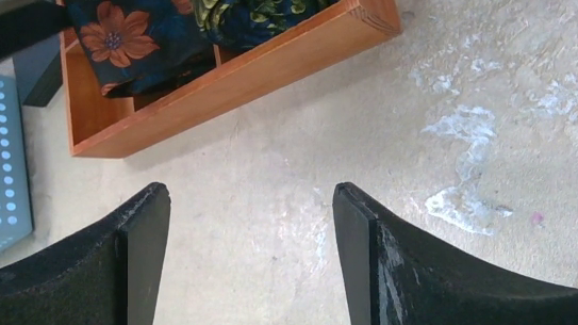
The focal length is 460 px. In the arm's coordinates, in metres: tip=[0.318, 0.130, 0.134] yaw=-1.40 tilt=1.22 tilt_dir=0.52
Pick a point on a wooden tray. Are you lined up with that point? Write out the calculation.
Wooden tray: pixel (116, 126)
Going straight down, the gripper lands at: (406, 203)
Offset right in the image ≈ -0.177 m
Offset up in the image ≈ 0.058 m
Image right, in the arm's axes = (cos(yaw), sin(yaw)) = (cos(-1.40), sin(-1.40)) = (0.170, -0.985)
Image up, in the arm's axes = (-sin(yaw), cos(yaw)) = (0.985, 0.170)
Move = offset right × image right + offset up × image up = -0.177 × (0.170, -0.985) + 0.058 × (0.985, 0.170) = (0.027, 0.184) m
New position = tip + move = (0.318, 0.130) + (0.027, 0.184) = (0.345, 0.314) m
Length of the move = √(0.027² + 0.184²) = 0.186 m
Lined up (within 0.02 m)? 0.186 ≥ 0.02, so no
